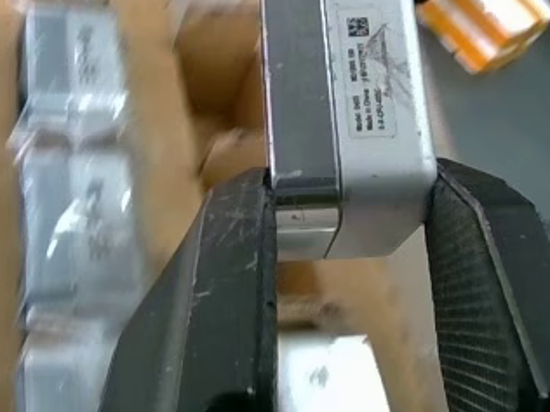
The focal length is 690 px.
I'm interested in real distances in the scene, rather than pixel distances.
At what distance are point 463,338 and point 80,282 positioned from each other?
3.11 inches

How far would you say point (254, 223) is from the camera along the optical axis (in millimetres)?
81

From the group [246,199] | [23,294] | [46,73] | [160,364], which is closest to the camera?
[160,364]

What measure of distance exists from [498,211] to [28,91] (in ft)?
0.37

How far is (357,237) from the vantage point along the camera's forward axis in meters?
0.10

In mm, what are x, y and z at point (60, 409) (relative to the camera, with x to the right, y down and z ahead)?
(-36, 34, 120)

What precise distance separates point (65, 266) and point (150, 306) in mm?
67

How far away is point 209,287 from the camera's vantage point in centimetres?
7.0

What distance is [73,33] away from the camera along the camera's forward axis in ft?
0.53

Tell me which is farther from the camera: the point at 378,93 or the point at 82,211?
the point at 82,211

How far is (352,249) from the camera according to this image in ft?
0.35

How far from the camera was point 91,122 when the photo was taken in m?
0.15

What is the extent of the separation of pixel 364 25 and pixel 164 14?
0.10m

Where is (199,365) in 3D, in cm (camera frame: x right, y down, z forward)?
(-0.7, 1.4, 6.3)

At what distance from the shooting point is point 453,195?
0.09 m

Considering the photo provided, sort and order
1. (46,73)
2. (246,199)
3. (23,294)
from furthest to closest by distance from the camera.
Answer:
(46,73) → (23,294) → (246,199)

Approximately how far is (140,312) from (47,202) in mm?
75

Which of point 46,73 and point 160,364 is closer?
point 160,364

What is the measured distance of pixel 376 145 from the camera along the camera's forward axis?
9.3cm

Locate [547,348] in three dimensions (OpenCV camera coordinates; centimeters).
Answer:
(2.4, 1.2, 6.1)

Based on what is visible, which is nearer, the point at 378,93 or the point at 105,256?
the point at 378,93

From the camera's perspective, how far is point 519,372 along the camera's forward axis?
0.06 m

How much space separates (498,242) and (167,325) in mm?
35
